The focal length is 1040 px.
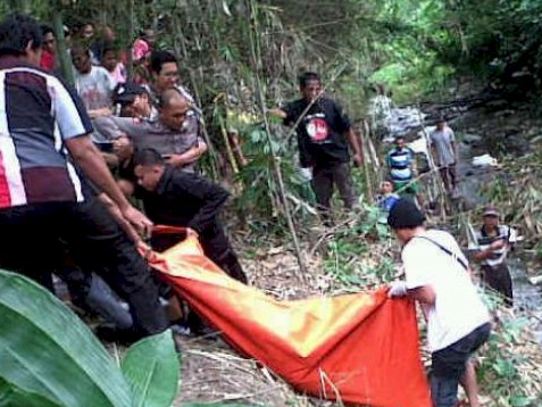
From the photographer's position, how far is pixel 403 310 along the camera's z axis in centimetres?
492

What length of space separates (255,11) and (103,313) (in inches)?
88.3

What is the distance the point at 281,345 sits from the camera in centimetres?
483

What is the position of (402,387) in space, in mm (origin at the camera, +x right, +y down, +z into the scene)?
(618, 861, 4884)

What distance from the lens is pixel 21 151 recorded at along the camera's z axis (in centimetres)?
385

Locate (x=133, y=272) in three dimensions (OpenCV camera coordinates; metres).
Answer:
(-0.58, 0.29, 4.42)

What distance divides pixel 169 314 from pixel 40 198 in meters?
1.53

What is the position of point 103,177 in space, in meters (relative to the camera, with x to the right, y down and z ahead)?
(-0.65, -0.10, 4.07)

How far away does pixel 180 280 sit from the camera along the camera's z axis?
488cm

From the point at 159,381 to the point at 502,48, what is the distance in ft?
58.4

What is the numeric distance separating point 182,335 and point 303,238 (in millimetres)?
2552

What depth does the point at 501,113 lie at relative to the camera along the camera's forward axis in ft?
62.3

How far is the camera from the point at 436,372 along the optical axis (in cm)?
507

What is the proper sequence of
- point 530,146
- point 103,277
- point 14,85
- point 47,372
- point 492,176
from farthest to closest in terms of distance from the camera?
point 530,146 > point 492,176 > point 103,277 > point 14,85 > point 47,372

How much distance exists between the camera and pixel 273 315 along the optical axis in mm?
4887

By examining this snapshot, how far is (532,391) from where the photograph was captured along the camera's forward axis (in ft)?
19.4

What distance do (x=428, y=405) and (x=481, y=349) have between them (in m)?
1.12

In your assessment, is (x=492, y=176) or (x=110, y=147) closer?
(x=110, y=147)

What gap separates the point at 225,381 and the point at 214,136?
3239mm

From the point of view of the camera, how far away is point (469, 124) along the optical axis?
740 inches

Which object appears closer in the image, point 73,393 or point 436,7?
point 73,393

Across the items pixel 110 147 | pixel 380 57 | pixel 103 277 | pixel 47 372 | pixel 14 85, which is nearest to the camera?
pixel 47 372

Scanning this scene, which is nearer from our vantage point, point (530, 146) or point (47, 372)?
point (47, 372)
